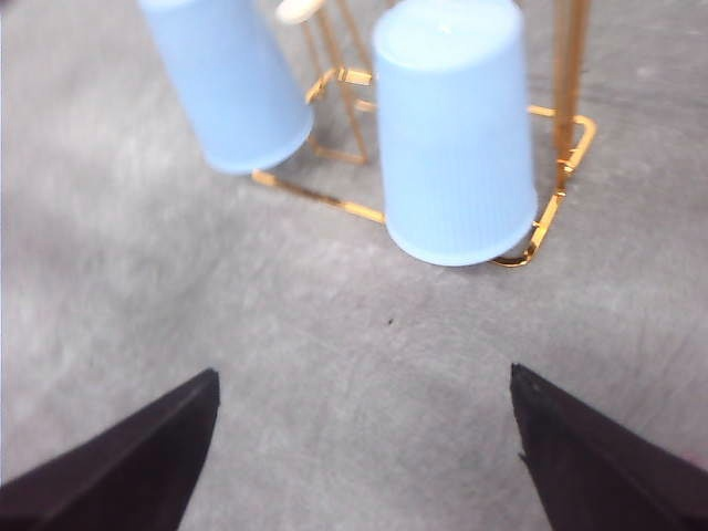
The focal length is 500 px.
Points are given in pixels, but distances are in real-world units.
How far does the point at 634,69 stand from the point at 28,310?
0.475 meters

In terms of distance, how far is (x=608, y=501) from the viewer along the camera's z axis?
8.3 centimetres

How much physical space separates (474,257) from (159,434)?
18.9 centimetres

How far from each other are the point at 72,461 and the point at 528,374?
9.5cm

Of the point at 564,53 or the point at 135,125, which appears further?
the point at 135,125

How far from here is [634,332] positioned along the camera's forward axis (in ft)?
0.843

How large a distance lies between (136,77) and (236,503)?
44.1 centimetres

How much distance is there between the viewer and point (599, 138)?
32.9 cm

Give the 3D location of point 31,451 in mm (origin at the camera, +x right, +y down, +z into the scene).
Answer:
(-204, 116, 308)

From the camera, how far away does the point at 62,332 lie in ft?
1.167

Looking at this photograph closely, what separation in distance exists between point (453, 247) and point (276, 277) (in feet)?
0.441

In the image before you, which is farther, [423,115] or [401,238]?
[401,238]

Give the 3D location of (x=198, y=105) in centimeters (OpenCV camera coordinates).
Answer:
(-10.0, -9.6, 30.3)

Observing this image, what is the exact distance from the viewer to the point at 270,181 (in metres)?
0.385

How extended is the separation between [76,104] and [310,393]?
0.427 metres

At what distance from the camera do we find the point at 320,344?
0.979 ft

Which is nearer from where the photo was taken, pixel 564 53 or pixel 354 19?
pixel 564 53

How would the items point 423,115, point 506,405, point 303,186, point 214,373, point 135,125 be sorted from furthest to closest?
point 135,125 → point 303,186 → point 506,405 → point 423,115 → point 214,373

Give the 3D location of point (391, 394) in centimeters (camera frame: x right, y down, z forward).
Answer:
(1.5, 7.1, 27.1)

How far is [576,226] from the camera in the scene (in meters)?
0.298

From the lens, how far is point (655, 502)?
72 millimetres

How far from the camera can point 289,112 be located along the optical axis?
0.325 meters

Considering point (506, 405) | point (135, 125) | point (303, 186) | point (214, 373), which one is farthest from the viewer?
point (135, 125)
